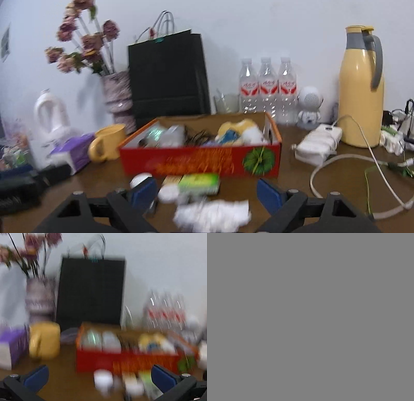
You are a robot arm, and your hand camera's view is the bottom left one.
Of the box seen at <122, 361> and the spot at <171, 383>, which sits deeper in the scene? box seen at <122, 361>
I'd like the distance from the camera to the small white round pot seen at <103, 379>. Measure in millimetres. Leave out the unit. 329
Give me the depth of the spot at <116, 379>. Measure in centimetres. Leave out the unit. 35.2
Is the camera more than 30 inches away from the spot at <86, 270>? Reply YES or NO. NO
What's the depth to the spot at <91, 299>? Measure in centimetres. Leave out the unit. 60.2
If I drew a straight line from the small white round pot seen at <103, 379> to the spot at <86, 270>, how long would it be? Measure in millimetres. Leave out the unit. 411
